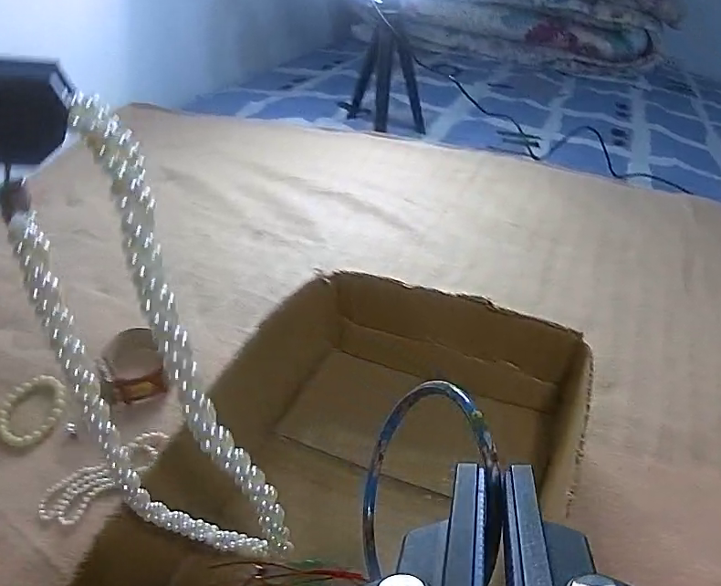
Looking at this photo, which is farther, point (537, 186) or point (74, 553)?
point (537, 186)

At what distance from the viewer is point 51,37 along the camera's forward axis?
62.4 centimetres

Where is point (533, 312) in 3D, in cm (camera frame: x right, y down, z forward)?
(13.1, 1.5, 41.3)

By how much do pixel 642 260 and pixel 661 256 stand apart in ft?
0.076

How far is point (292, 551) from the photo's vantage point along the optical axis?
0.256 meters

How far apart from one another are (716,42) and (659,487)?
1.530 metres

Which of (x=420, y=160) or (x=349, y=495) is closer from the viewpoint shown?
(x=349, y=495)

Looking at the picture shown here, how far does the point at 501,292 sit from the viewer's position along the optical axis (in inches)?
17.08

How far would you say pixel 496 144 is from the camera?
0.723 meters

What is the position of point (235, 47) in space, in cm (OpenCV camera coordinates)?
(-25.8, -46.5, 98.6)

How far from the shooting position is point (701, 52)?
129.1 centimetres

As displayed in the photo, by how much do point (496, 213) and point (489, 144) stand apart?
0.228 m

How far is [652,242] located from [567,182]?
0.132 meters

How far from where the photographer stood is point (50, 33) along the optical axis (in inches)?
24.35

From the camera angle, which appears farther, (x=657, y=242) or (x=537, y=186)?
(x=537, y=186)

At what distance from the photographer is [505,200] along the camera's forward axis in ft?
1.827

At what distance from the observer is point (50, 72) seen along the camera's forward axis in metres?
0.096
